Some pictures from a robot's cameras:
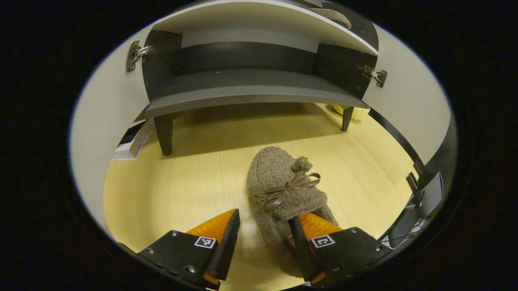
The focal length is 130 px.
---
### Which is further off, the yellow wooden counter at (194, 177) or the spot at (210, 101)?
The yellow wooden counter at (194, 177).

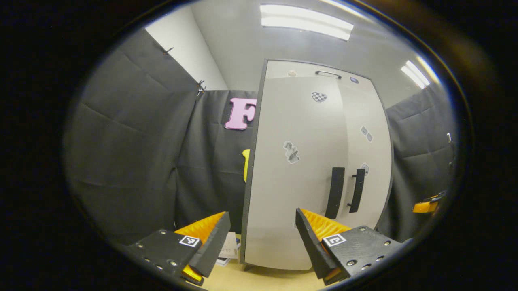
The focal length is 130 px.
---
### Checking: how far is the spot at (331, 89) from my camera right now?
~37.5 centimetres.

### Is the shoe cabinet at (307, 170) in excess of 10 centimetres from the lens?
Yes.

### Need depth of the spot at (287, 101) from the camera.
~39.7 centimetres.

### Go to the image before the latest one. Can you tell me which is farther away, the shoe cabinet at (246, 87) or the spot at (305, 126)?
The spot at (305, 126).

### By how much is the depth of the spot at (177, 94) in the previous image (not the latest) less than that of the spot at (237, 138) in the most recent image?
87.4 centimetres.

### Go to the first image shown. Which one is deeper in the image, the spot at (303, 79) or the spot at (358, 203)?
The spot at (303, 79).

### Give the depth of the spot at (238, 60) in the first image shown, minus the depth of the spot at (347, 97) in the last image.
-8.7 centimetres.

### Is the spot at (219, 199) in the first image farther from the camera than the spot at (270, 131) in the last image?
No.

